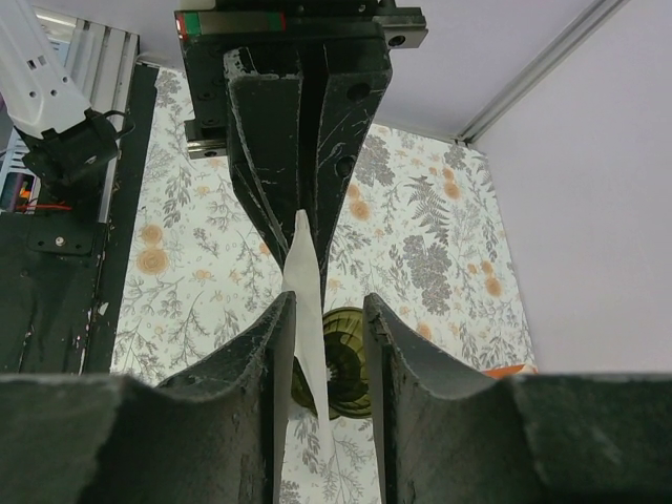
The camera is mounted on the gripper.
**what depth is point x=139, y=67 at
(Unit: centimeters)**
It's about 67.8 centimeters away.

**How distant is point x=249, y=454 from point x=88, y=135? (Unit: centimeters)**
Just about 48.2 centimeters.

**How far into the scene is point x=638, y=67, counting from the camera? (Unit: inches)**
About 25.5 inches.

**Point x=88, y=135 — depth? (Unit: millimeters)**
It's about 443 millimeters away.

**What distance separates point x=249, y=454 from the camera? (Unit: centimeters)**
Roughly 6.6 centimeters.

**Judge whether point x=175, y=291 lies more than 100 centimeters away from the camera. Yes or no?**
No

